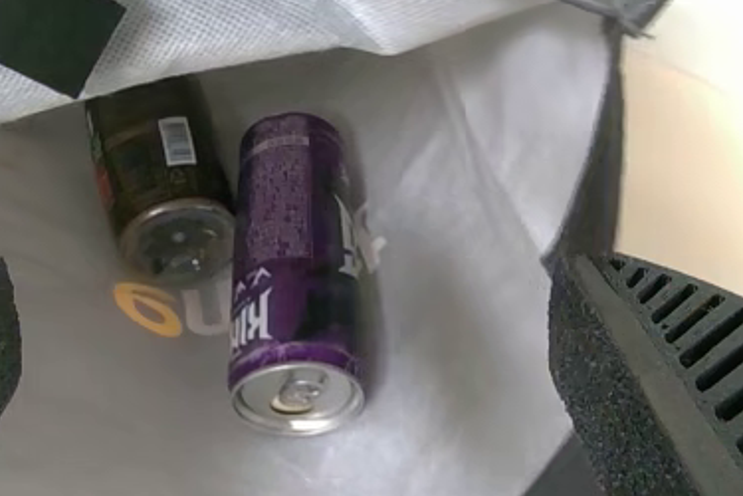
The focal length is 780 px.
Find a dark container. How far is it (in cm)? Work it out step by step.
Pixel: (157, 171)
Edge pixels: (103, 202), (221, 166)
Apparent size = sqrt((221 - 103)^2 + (202 - 166)^2) = 123 px
Real size ≈ 6.1 cm
Depth = focal length * real size / apparent size = 780 * 6.1 / 123 = 38.7 cm
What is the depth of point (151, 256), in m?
0.39
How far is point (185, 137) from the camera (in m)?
0.40
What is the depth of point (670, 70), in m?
0.44
